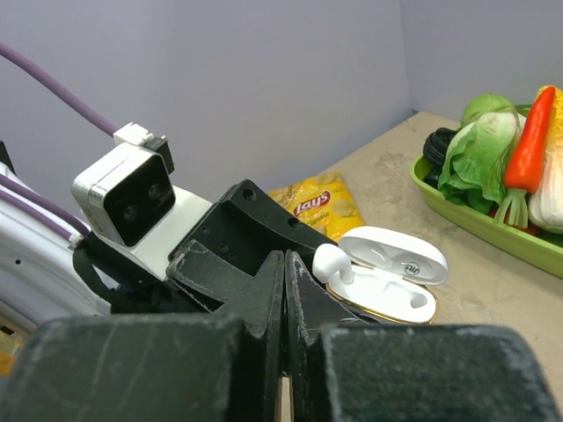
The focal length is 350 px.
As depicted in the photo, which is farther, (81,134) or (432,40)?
(432,40)

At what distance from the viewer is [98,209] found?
16.2 centimetres

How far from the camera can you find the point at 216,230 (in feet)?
0.651

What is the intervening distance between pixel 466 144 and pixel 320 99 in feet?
1.294

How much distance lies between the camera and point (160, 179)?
0.618ft

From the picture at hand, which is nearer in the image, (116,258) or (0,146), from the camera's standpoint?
(116,258)

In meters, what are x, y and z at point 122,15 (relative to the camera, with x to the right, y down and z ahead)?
(-0.273, -0.332, 0.564)

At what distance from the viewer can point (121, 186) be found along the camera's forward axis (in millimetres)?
164

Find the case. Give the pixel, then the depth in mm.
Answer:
[398, 301], 160 mm

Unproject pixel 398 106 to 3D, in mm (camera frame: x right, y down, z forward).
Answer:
(292, -290, 911)

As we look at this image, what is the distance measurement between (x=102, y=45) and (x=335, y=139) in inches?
20.84

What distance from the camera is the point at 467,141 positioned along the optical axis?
48.8 centimetres

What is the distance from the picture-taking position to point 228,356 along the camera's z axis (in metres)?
0.034

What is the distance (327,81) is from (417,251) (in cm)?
70.7

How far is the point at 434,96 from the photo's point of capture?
836 mm

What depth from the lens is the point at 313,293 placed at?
95 mm

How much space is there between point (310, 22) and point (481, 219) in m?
0.512

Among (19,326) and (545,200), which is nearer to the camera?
(545,200)
